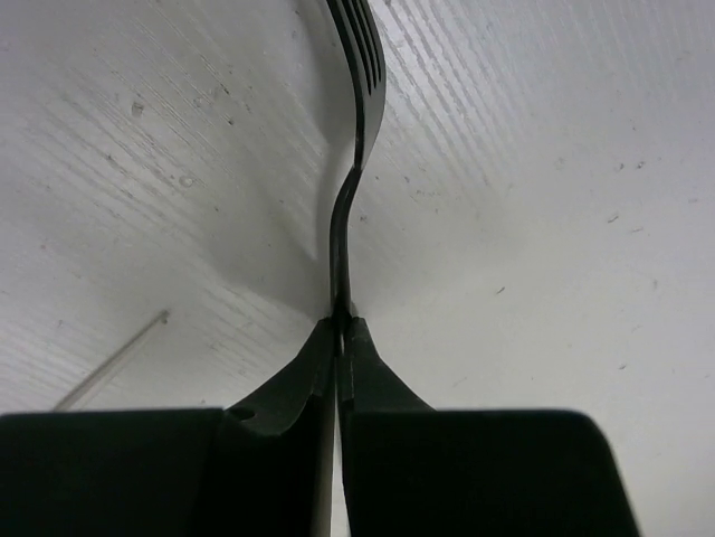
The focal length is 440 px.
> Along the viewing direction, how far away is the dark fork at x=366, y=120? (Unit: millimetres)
110 millimetres.
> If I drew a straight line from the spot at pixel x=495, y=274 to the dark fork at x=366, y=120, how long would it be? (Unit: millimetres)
75 millimetres.
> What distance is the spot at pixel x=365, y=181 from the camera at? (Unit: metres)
0.126 metres.
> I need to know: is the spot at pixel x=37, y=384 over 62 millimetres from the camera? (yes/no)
Yes.
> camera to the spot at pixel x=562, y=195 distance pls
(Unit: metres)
0.141 metres.
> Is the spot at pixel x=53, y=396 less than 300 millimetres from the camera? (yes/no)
Yes.
